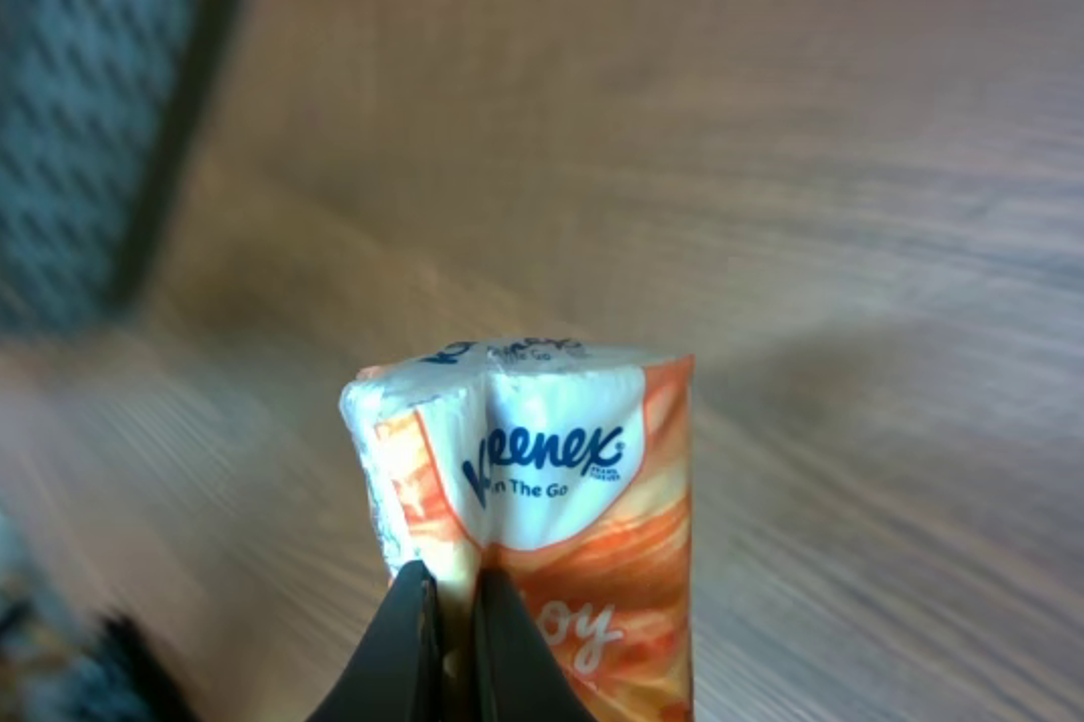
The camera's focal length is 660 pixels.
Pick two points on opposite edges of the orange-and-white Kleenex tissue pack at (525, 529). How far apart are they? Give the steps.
True size: about 5.1 cm
Edges: (376, 529), (689, 531)
Apparent size = sqrt((689 - 376)^2 + (531 - 529)^2) = 313 px
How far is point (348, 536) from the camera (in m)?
0.387
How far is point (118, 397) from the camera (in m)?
0.547
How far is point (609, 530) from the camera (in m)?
0.101
